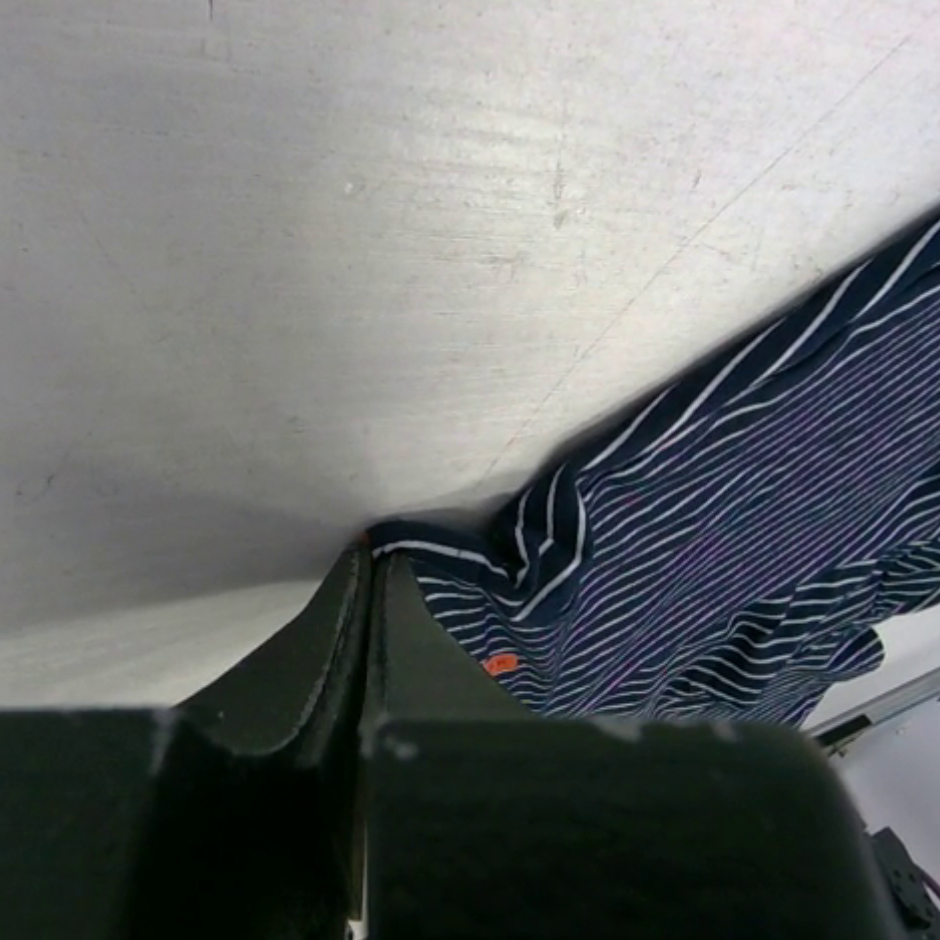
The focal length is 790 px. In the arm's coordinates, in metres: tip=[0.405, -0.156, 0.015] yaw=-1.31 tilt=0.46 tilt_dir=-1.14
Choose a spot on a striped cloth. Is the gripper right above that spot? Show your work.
Striped cloth: pixel (836, 474)
Spot straight below the gripper: (376, 555)
Offset right in the picture ≈ 0.132 m
Offset up in the picture ≈ -0.033 m (measured in the arm's xy plane; from this camera angle, the point appears above the landing spot)
Picture right, in the arm's axes = (cos(yaw), sin(yaw)) = (cos(-1.31), sin(-1.31)) = (0.258, -0.966)
Picture up, in the arm's axes = (-sin(yaw), cos(yaw)) = (0.966, 0.258)
Move = offset right × picture right + offset up × picture up = 0.132 × (0.258, -0.966) + (-0.033) × (0.966, 0.258) = (0.002, -0.136) m
Target = tip + move = (0.405, -0.156) + (0.002, -0.136) = (0.407, -0.292) m
Length of the move = √(0.002² + (-0.136)²) = 0.136 m
Lined up (within 0.02 m)? 0.136 ≥ 0.02, so no
